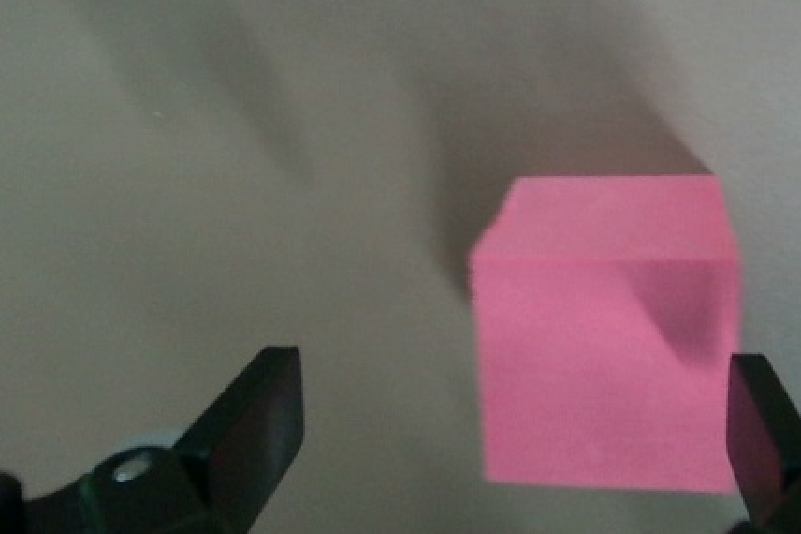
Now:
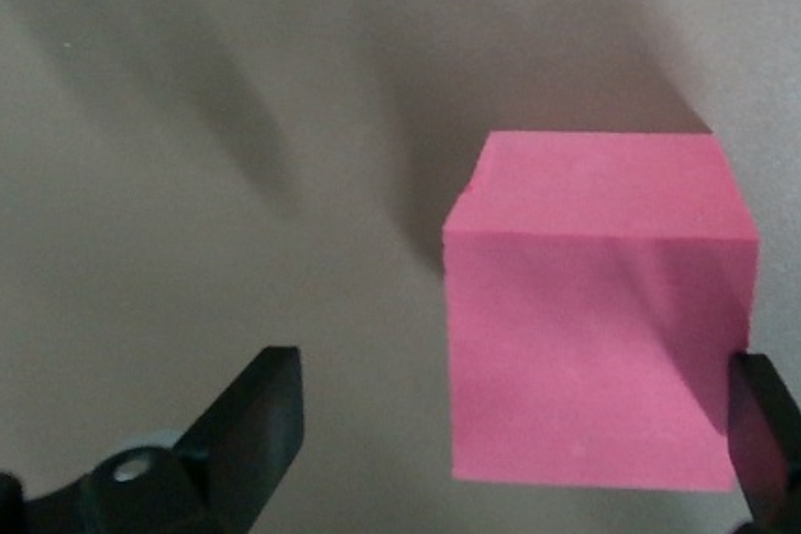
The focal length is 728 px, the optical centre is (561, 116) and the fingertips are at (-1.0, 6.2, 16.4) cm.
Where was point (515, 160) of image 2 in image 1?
[537, 199]
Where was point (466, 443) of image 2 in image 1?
[495, 447]
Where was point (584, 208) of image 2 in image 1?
[598, 239]
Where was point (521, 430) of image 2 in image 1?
[542, 435]
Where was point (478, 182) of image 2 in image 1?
[504, 218]
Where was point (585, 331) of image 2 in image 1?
[597, 346]
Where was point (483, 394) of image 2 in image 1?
[509, 402]
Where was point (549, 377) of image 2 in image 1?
[566, 387]
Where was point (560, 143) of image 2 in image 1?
[576, 183]
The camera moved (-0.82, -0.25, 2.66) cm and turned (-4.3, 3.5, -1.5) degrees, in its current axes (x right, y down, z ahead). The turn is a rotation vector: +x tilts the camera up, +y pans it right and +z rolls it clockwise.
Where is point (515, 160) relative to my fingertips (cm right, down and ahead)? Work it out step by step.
In image 1: (537, 199)
Lens distortion: small
Without the rotation = (537, 199) rotated by (4.3, -3.5, 1.5) degrees = (491, 143)
Shift in x = 491 − 515 = -24 px
Pixels from centre = 491 − 561 = -70 px
Depth = (focal length × move right − pixels from centre × move ahead) ÷ shift = (728 × (-0.82) − (-70) × 2.66) ÷ (-24) = (-596.96 − (-186.2)) ÷ (-24) = -410.76 ÷ (-24) = 17.1 cm
Right of the camera = (x − centre x) × depth ÷ focal length = (515 − 561) × 17.1 ÷ 728 = -1.1 cm
Down from the camera = (y − centre y) × depth ÷ focal length = (160 − 116) × 17.1 ÷ 728 = 1.0 cm
From the fingertips = (right, down, depth) − fingertips = (-1.1, 1.0, 17.1) − (-1.0, 6.2, 16.4) = (-0.1, -5.2, 0.7) cm
If I closed now, would that point be between the fingertips? no
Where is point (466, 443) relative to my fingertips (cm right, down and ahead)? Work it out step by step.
In image 1: (495, 447)
Lens distortion: small
Without the rotation = (495, 447) rotated by (4.3, -3.5, 1.5) degrees = (445, 383)
Shift in y = 383 − 443 = -60 px
Pixels from centre = 383 − 116 = 267 px
Depth = (focal length × move down − pixels from centre × move ahead) ÷ shift = (728 × (-0.25) − 267 × 2.66) ÷ (-60) = (-182 − 710.22) ÷ (-60) = -892.22 ÷ (-60) = 14.9 cm
Right of the camera = (x − centre x) × depth ÷ focal length = (466 − 561) × 14.9 ÷ 728 = -1.9 cm
Down from the camera = (y − centre y) × depth ÷ focal length = (443 − 116) × 14.9 ÷ 728 = 6.7 cm
From the fingertips = (right, down, depth) − fingertips = (-1.9, 6.7, 14.9) − (-1.0, 6.2, 16.4) = (-0.9, 0.5, -1.5) cm
If I closed now, would that point be between the fingertips? yes
